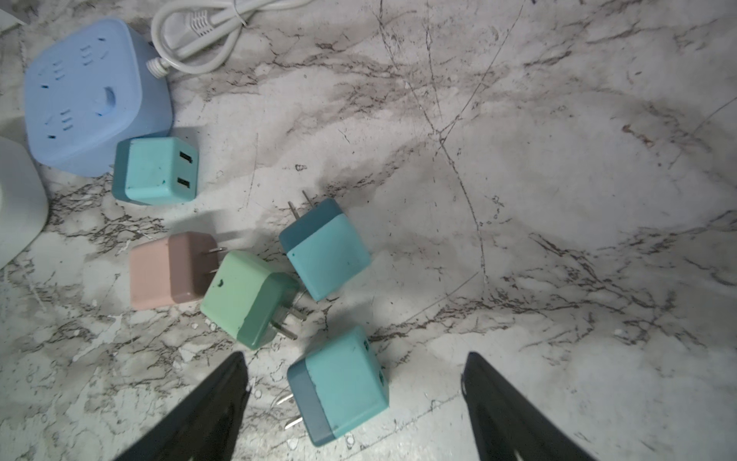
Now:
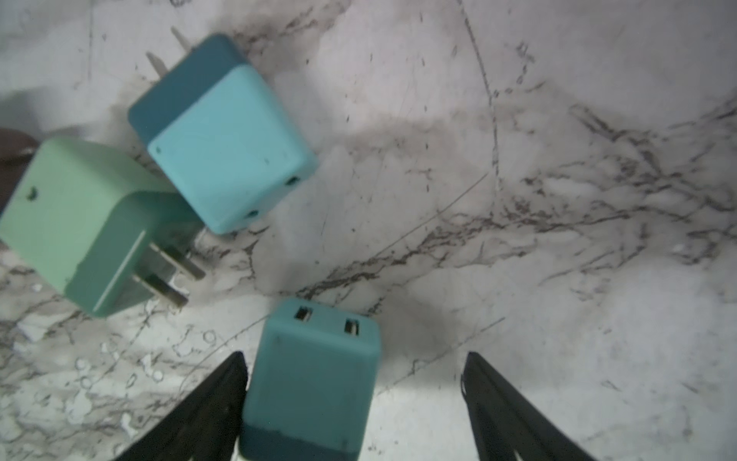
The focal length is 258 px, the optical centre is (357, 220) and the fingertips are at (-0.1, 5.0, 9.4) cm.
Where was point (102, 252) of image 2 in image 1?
[256, 308]
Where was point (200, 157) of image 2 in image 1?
[313, 259]
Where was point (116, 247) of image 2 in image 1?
[263, 306]
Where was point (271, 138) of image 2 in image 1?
[351, 251]
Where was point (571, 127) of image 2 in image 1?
[531, 246]
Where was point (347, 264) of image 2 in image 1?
[387, 326]
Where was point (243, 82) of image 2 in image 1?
[339, 222]
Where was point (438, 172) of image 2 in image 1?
[446, 269]
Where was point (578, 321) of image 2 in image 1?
[551, 381]
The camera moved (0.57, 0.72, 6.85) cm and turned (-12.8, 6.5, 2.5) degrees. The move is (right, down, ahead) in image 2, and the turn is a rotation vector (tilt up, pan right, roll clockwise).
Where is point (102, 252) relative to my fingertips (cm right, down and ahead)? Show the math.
Match in image 1: (256, 308)
Lens distortion: small
Corrected for the turn = (256, 308) rotated by (12.8, -6.5, -2.5) degrees = (230, 255)
Parallax in x = 230 − 102 = 128 px
Pixels from centre = 230 − 357 = -127 px
Depth = (focal length × move right − pixels from centre × move ahead) ÷ parallax = (258 × 0.57 − (-127) × 6.85) ÷ 128 = (147.06 − (-869.95)) ÷ 128 = 1017.01 ÷ 128 = 7.9 cm
Right of the camera = (x − centre x) × depth ÷ focal length = (102 − 357) × 7.9 ÷ 258 = -7.8 cm
Down from the camera = (y − centre y) × depth ÷ focal length = (252 − 220) × 7.9 ÷ 258 = 1.0 cm
Offset = (right, down, depth) − fingertips = (-7.8, 1.0, 7.9) − (-0.1, 5.0, 9.4) = (-7.7, -4.0, -1.5) cm
Between the fingers? no
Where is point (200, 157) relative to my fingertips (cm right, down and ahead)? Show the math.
Match in image 1: (313, 259)
Lens distortion: small
Corrected for the turn = (313, 259) rotated by (12.8, -6.5, -2.5) degrees = (283, 204)
Parallax in x = 283 − 200 = 83 px
Pixels from centre = 283 − 357 = -74 px
Depth = (focal length × move right − pixels from centre × move ahead) ÷ parallax = (258 × 0.57 − (-74) × 6.85) ÷ 83 = (147.06 − (-506.9)) ÷ 83 = 653.96 ÷ 83 = 7.9 cm
Right of the camera = (x − centre x) × depth ÷ focal length = (200 − 357) × 7.9 ÷ 258 = -4.8 cm
Down from the camera = (y − centre y) × depth ÷ focal length = (157 − 220) × 7.9 ÷ 258 = -1.9 cm
Offset = (right, down, depth) − fingertips = (-4.8, -1.9, 7.9) − (-0.1, 5.0, 9.4) = (-4.7, -6.9, -1.5) cm
Between the fingers? no
